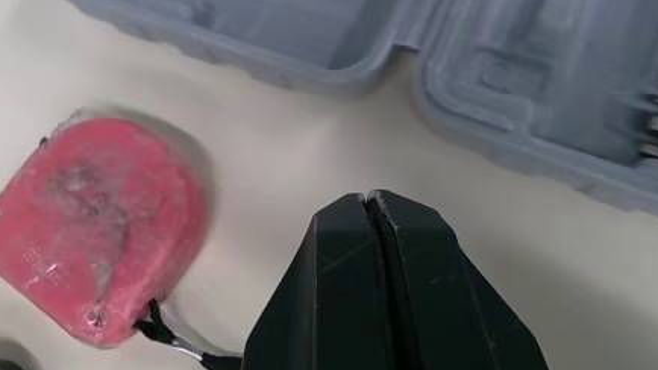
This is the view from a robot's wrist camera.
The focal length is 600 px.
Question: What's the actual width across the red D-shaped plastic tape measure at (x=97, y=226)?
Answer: 2.2 in

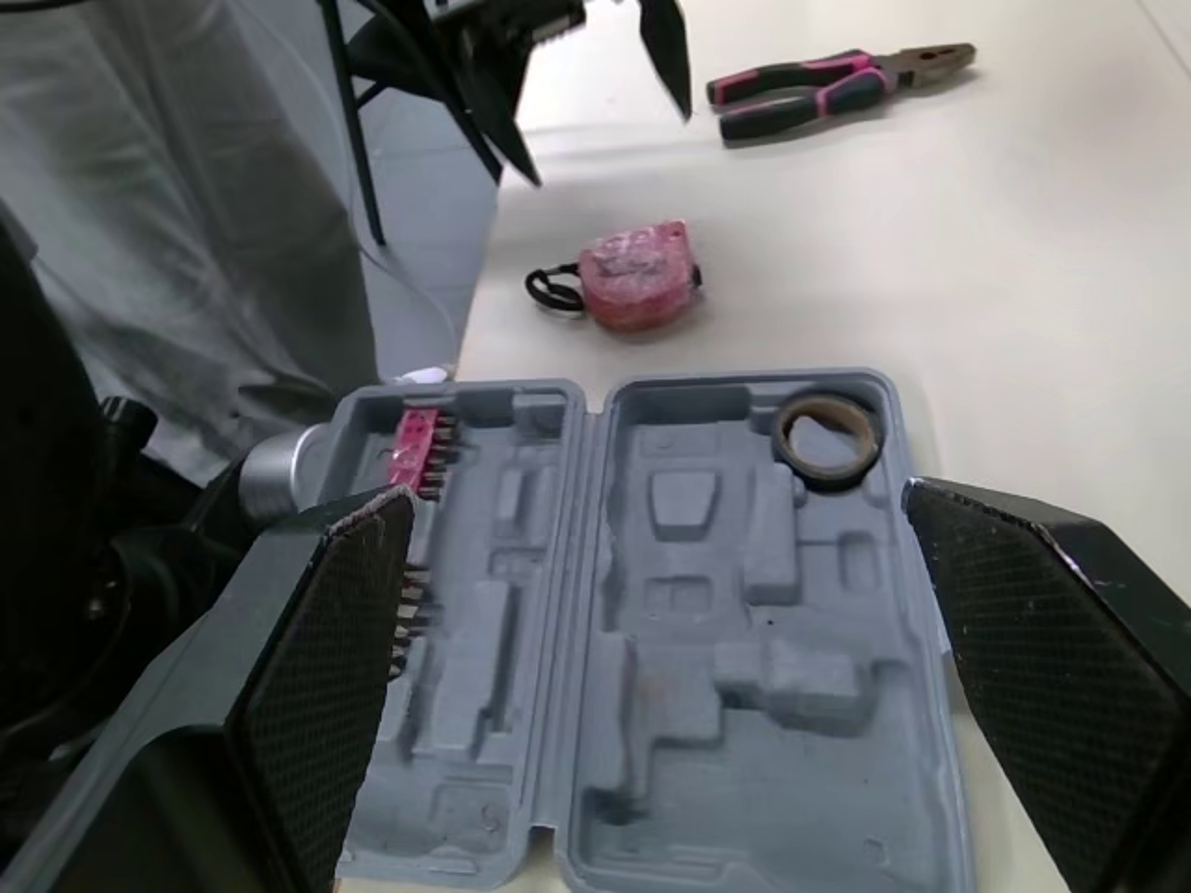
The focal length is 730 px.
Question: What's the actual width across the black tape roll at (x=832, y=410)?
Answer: 1.6 in

